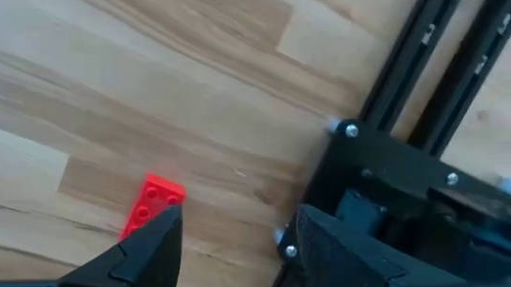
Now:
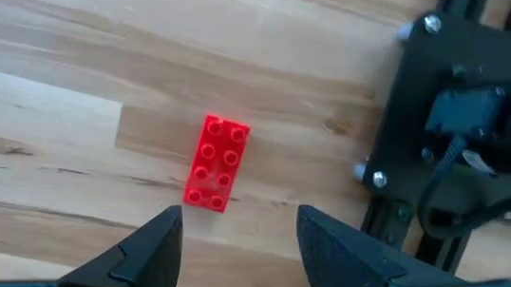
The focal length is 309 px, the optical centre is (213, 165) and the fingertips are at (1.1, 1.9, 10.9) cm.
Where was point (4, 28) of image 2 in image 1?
out of view
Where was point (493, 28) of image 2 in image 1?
[398, 142]
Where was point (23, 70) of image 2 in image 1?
out of view
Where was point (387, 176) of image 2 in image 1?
[297, 248]
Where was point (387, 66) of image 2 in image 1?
[315, 151]
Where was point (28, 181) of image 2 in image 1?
out of view
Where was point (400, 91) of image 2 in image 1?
[320, 176]
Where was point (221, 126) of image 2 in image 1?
[160, 186]
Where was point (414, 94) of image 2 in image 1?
[331, 182]
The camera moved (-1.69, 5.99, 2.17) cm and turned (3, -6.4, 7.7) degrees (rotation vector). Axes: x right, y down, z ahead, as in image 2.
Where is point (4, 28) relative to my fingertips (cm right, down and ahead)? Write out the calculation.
Match in image 1: out of view, so can't triangulate
Estimated depth ≈ 20.4 cm
Right of the camera ≈ -14.0 cm
Down from the camera ≈ -9.1 cm
From the fingertips = (right, down, depth) - fingertips = (-14.0, -9.1, 20.4) - (1.1, 1.9, 10.9) = (-15.1, -11.0, 9.5) cm
Is that point where the fingertips would close? no
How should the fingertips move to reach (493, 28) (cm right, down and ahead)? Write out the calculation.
Match in image 1: (398, 142)
Lens distortion: small
With the camera's turn undone = (398, 142) rotated by (-3, 6.4, -7.7) degrees = (443, 128)
Parallax in y = 128 - 28 = 100 px
Pixels from centre = 128 - 165 = -37 px
Depth = (focal length * move down - pixels from centre * move ahead) / parallax = (309 * 5.99 - (-37) * 2.17) / 100 = (1850.91 - (-80.29)) / 100 = 1931.2 / 100 = 19.3 cm
Right of the camera ≈ 17.7 cm
Down from the camera ≈ -8.6 cm
From the fingertips = (right, down, depth) - fingertips = (17.7, -8.6, 19.3) - (1.1, 1.9, 10.9) = (16.6, -10.5, 8.4) cm
Is that point where the fingertips would close? no
